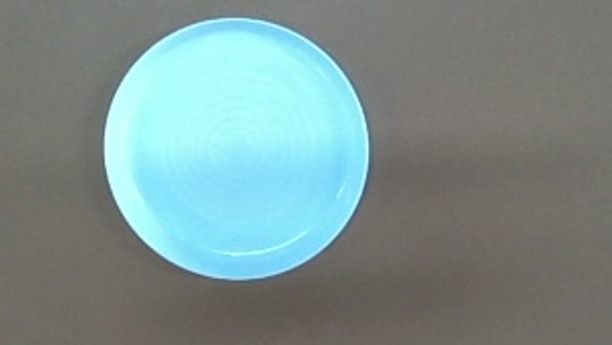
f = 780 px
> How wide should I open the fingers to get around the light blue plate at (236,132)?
0.184 metres.
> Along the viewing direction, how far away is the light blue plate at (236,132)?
0.555 metres.
